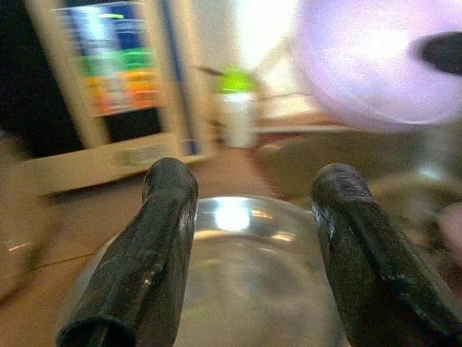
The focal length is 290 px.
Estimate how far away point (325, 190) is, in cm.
9.3
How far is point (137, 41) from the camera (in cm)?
28.9
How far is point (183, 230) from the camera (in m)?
0.07
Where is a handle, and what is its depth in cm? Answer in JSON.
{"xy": [145, 262], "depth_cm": 5.9}
